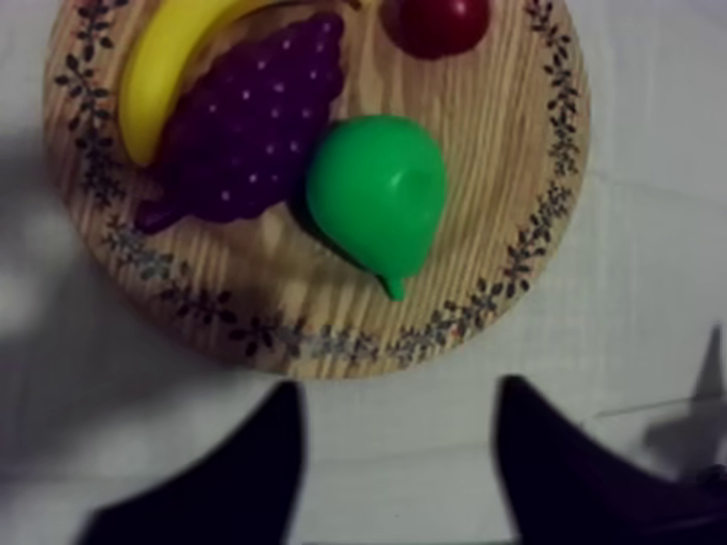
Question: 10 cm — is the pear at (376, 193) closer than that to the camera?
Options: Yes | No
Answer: No

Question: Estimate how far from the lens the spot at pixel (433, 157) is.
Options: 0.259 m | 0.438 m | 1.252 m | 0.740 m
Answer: 0.259 m

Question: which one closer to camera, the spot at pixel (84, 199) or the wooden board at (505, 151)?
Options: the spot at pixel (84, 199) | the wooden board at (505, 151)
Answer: the spot at pixel (84, 199)

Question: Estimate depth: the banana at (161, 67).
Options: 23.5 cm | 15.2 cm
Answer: 23.5 cm

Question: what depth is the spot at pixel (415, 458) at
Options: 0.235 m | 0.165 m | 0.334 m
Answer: 0.334 m

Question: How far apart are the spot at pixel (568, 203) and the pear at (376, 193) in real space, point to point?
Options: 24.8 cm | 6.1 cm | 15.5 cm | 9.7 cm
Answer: 15.5 cm

